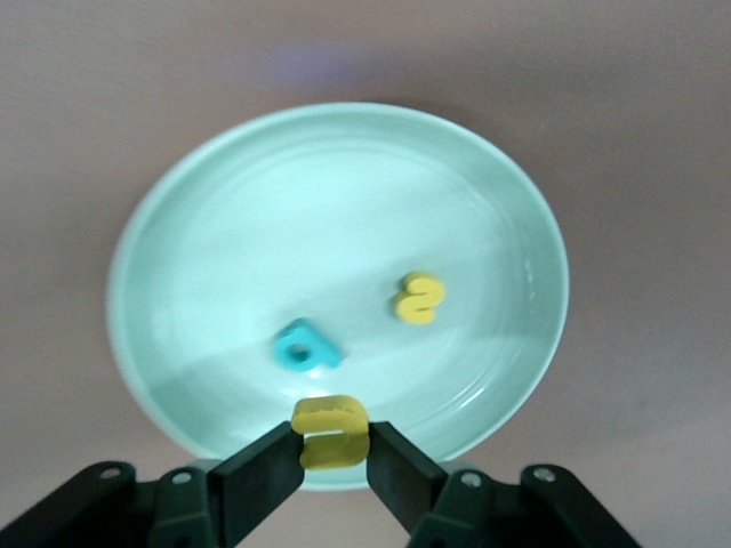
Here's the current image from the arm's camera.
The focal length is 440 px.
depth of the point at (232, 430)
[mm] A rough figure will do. 231
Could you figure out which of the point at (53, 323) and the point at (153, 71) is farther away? point at (53, 323)
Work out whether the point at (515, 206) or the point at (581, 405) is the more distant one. point at (581, 405)
